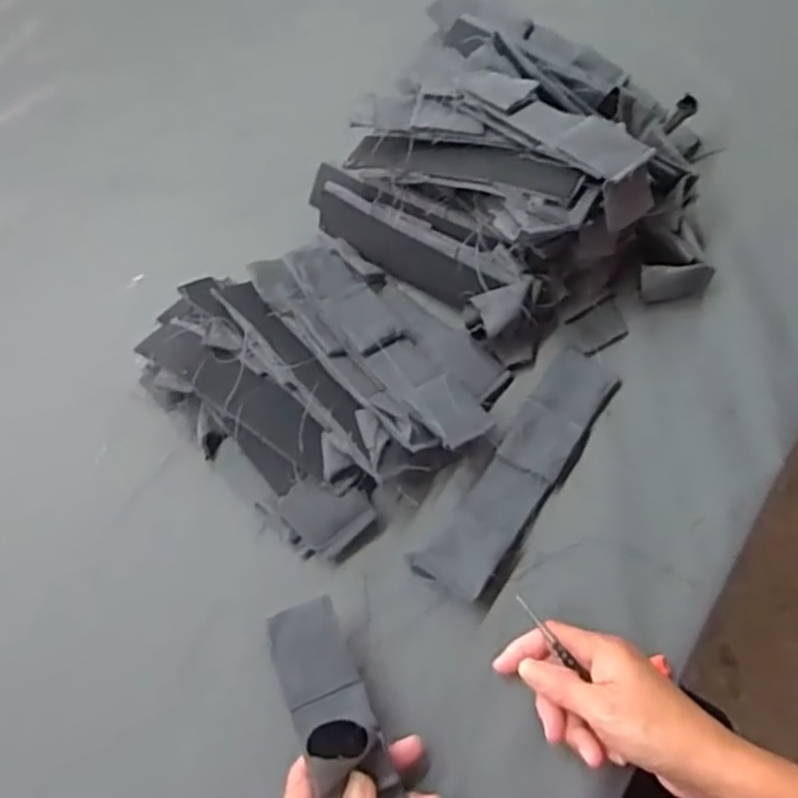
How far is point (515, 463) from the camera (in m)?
0.53
